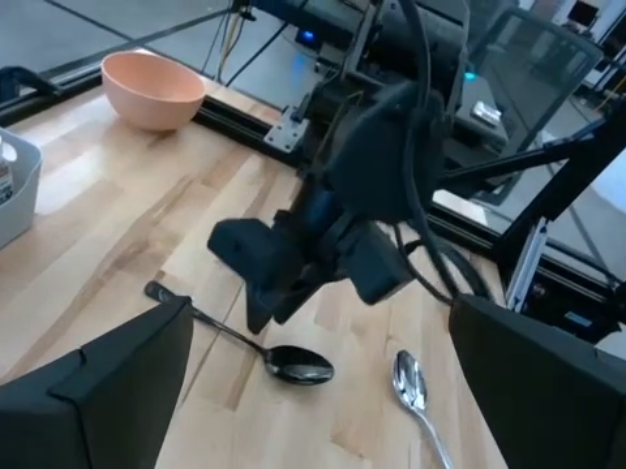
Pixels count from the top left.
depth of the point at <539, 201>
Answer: Its depth is about 66.6 centimeters.
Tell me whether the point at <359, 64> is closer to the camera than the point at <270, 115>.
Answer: Yep
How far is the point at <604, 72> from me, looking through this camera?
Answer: The depth is 473.4 centimeters.
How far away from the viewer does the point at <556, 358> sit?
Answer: Roughly 7.3 centimeters from the viewpoint.
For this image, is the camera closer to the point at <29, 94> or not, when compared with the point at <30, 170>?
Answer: Nope
